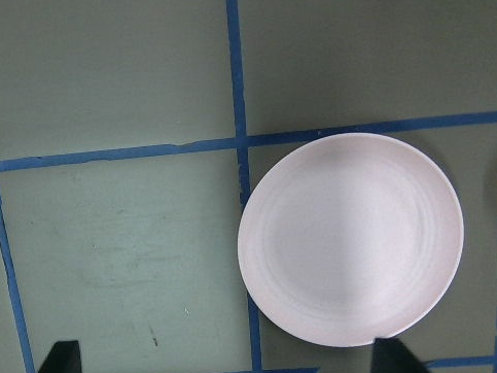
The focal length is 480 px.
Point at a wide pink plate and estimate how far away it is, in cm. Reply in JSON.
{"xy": [350, 242], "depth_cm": 44.9}
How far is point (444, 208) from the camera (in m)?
0.421
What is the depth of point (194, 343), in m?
0.491
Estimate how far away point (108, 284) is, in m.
0.480
